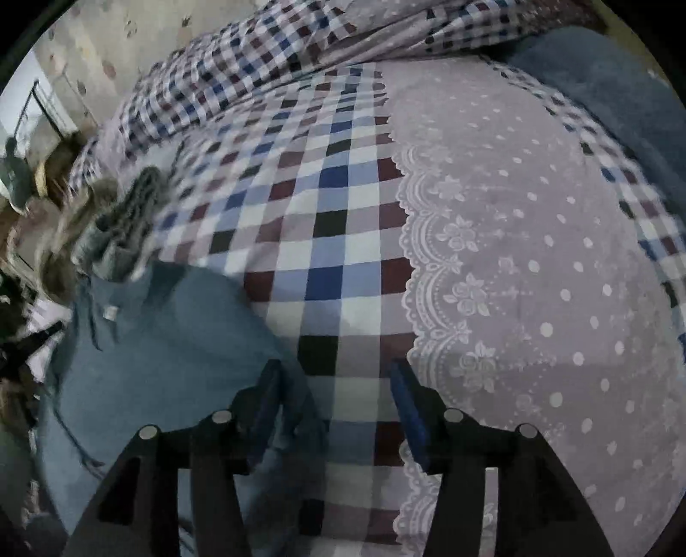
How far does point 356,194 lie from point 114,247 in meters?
0.272

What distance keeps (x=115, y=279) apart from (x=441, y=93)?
18.62 inches

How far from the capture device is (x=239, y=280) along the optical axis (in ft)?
0.614

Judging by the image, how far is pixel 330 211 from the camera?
193 mm

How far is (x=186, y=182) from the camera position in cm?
29.2

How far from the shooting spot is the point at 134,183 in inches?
10.51

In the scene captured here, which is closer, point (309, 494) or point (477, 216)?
point (309, 494)

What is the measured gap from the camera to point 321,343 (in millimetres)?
153

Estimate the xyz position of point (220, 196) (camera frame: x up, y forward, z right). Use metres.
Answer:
(0.107, 0.246, -0.125)

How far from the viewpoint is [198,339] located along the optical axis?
0.514ft

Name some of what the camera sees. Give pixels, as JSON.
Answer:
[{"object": "lilac lace panel", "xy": [514, 256]}, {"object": "dark blue blanket", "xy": [600, 86]}]

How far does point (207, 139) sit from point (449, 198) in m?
0.394

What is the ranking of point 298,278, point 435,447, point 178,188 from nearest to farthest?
point 435,447, point 298,278, point 178,188

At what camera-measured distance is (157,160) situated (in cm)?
38.1

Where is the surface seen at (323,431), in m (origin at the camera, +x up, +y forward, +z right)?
(-0.072, 0.129, -0.008)

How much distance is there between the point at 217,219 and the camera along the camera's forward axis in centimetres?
22.7

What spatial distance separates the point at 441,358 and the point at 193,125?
70.5 cm

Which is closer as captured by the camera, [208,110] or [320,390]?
[320,390]
